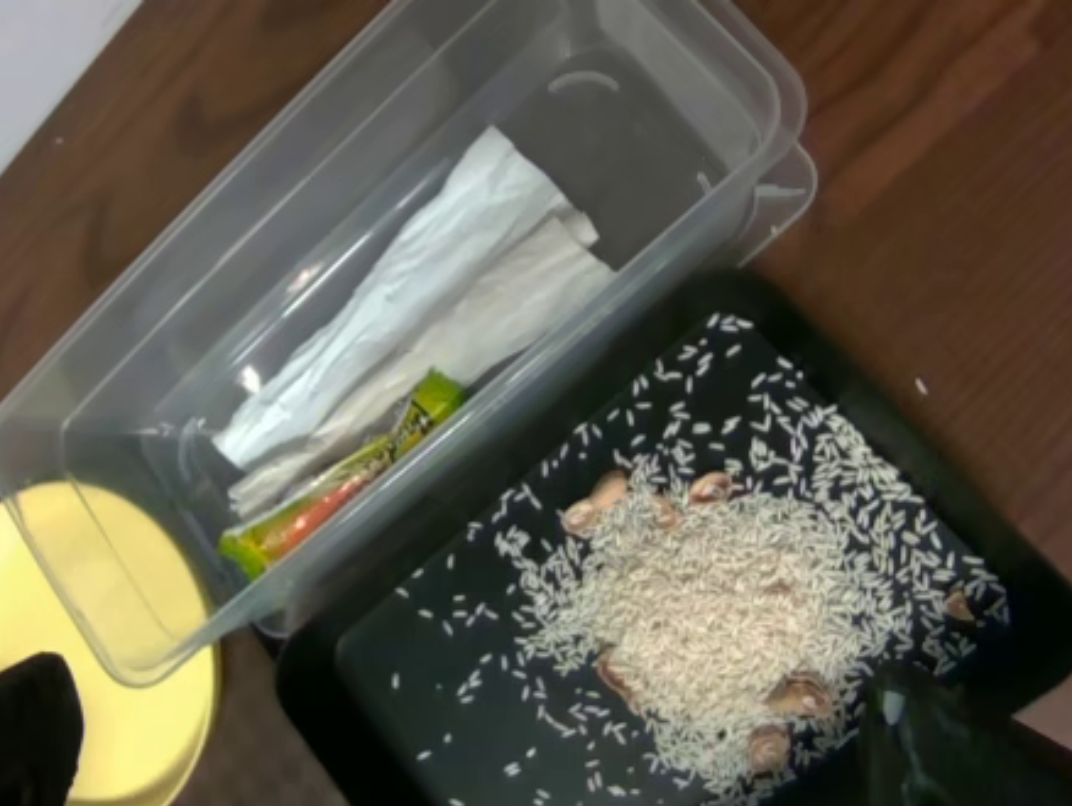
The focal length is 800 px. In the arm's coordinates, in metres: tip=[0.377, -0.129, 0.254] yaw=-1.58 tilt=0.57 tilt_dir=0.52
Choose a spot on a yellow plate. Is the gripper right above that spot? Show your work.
Yellow plate: at (3, 621)
Spot straight below the gripper: (650, 554)
Offset right in the picture: about -0.357 m
Offset up in the picture: about -0.049 m
Picture right, in the arm's axes = (cos(yaw), sin(yaw)) = (cos(-1.58), sin(-1.58)) = (-0.009, -1.000)
Picture up, in the arm's axes = (-sin(yaw), cos(yaw)) = (1.000, -0.009)
Move = offset right * picture right + offset up * picture up = -0.357 * (-0.009, -1.000) + (-0.049) * (1.000, -0.009) = (-0.046, 0.357) m
Goal = tip + move = (0.377, -0.129) + (-0.046, 0.357) = (0.331, 0.228) m
Length of the move = sqrt((-0.046)^2 + 0.357^2) = 0.360 m
Lined up (within 0.02 m)? 0.360 >= 0.02, so no
